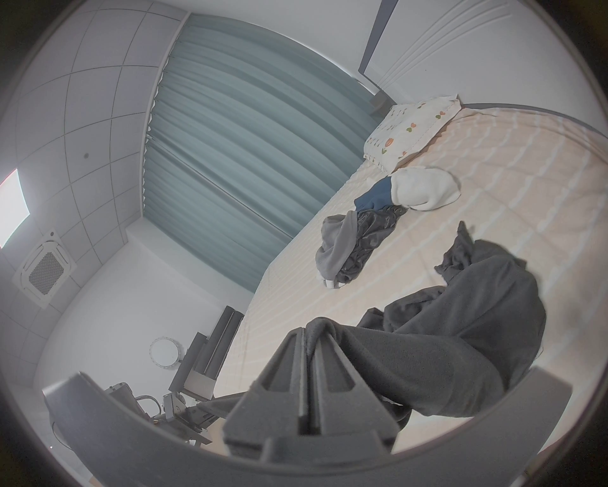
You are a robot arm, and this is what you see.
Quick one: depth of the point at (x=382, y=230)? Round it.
From the lens, the point at (x=382, y=230) is about 45 centimetres away.

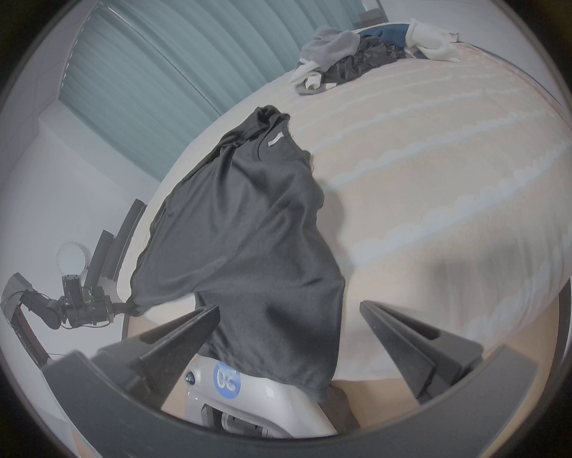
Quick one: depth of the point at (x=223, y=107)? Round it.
From the lens, the point at (x=223, y=107) is about 127 centimetres away.

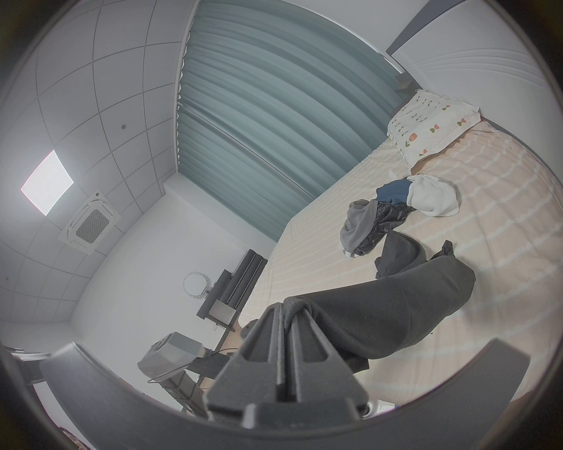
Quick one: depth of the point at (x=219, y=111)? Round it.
From the lens, the point at (x=219, y=111) is about 160 centimetres away.

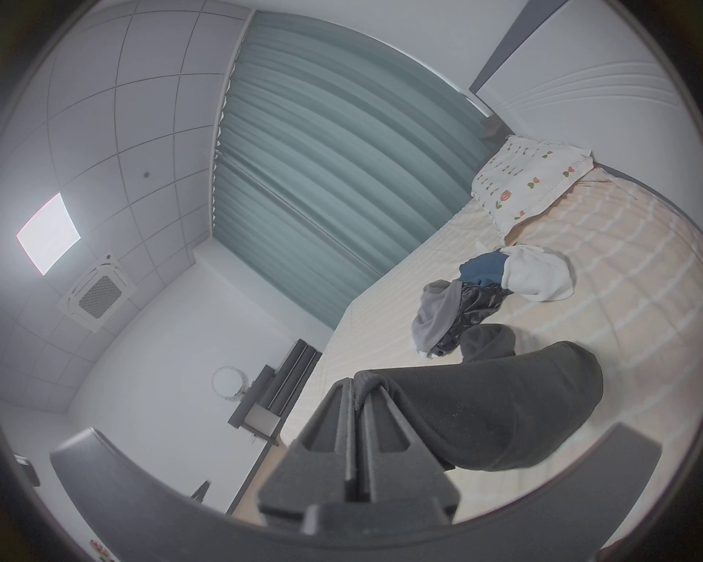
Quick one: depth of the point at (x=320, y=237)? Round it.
From the lens, the point at (x=320, y=237) is about 208 centimetres away.

